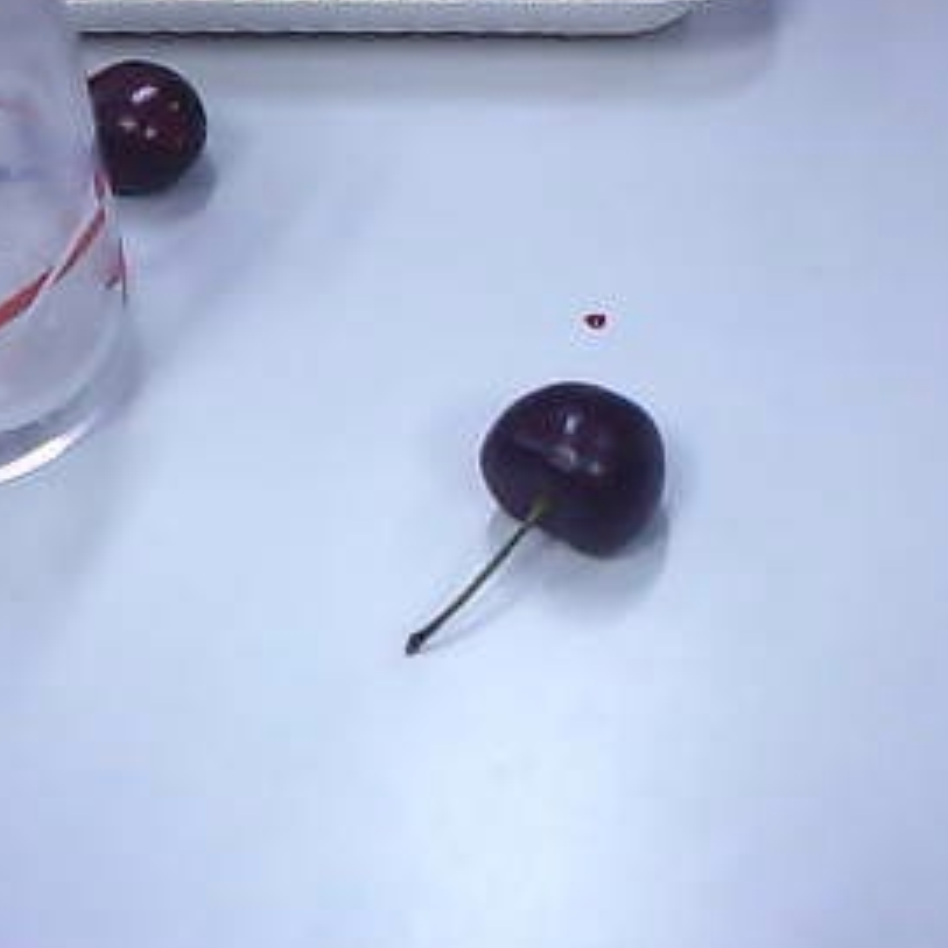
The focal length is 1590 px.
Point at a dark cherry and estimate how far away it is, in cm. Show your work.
Position in the image: (145, 106)
Opposite edges: (139, 61), (162, 185)
Size in the image = √((162 - 139)² + (185 - 61)²) = 126 px
Real size ≈ 2.7 cm
Depth = focal length · real size / size in the image = 1590 · 2.7 / 126 = 34.1 cm
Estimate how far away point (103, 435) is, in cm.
28.9
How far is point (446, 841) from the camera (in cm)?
22.6
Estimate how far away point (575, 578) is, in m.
0.26
